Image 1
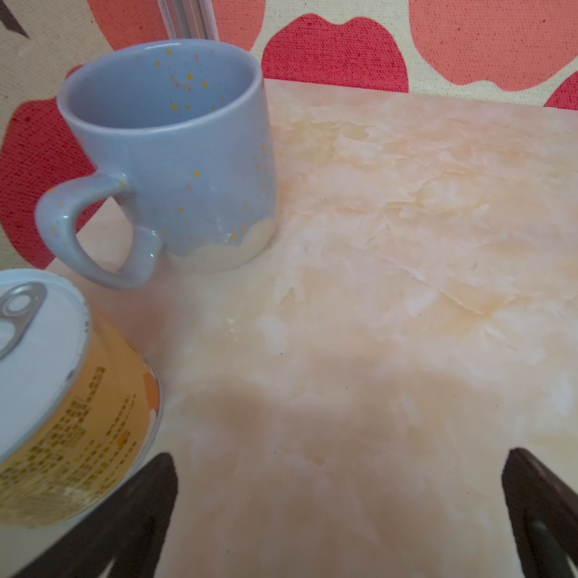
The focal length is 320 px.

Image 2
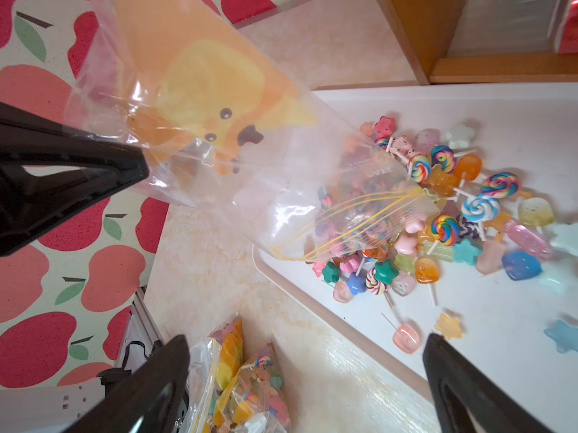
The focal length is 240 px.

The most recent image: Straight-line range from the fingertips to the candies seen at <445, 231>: 183 millimeters.
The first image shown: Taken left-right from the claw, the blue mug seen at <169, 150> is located 67 millimeters left.
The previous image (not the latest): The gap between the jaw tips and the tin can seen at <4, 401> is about 103 millimeters.
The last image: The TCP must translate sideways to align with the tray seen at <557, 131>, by 202 millimeters right.
